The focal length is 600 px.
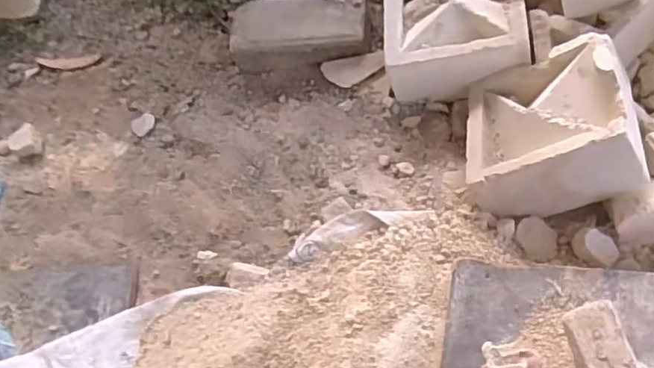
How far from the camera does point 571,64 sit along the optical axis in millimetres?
754

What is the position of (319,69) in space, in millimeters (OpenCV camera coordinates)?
(-4, -175, 974)

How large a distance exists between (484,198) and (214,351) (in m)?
0.372

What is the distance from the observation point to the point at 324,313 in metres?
0.698

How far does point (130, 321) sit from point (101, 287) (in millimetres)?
73

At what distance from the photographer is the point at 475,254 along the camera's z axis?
70.4 cm

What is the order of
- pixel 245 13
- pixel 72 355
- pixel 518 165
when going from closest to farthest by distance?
pixel 518 165 → pixel 72 355 → pixel 245 13

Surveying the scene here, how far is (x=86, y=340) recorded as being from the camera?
0.789 metres

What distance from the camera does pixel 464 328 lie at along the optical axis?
62.8cm

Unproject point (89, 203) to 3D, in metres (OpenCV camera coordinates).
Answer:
(-0.337, 0.033, 0.942)

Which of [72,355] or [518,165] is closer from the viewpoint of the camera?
[518,165]

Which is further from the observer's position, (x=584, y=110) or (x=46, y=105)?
(x=46, y=105)

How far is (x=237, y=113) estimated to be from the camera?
0.977m

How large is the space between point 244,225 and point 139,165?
214 millimetres

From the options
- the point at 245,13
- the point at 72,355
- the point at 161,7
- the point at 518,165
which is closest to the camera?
the point at 518,165

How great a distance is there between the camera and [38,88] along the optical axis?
3.696 ft

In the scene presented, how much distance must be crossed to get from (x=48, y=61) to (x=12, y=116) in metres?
0.116

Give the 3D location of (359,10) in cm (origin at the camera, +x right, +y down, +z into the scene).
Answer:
(5.8, -26.7, 96.8)

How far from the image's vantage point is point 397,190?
32.23 inches

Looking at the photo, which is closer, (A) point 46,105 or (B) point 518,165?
(B) point 518,165

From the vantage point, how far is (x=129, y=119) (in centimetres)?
102.0

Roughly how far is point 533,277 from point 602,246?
104mm

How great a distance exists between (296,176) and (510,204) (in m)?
0.311
